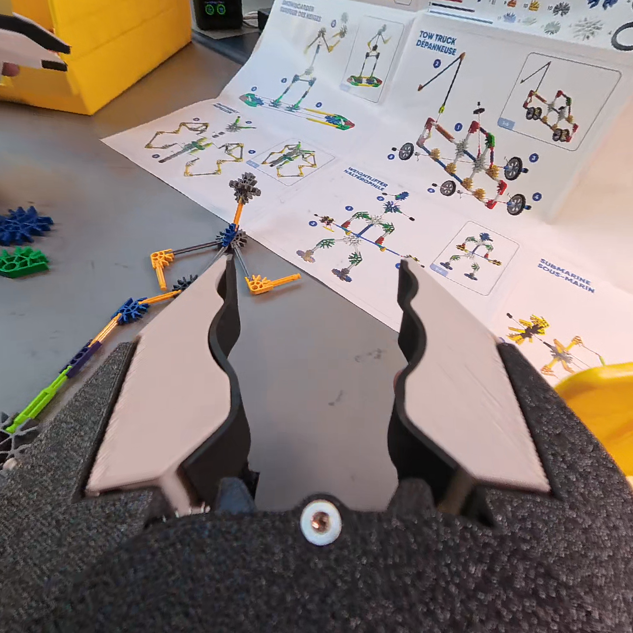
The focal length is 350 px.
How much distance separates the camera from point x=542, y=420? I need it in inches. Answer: approx. 2.8 in
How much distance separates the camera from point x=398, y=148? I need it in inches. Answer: approx. 13.1 in
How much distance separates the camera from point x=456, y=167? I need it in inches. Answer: approx. 12.3 in
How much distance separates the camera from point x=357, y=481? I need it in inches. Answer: approx. 6.7 in
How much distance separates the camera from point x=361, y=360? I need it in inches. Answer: approx. 8.2 in
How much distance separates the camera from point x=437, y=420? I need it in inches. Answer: approx. 2.9 in
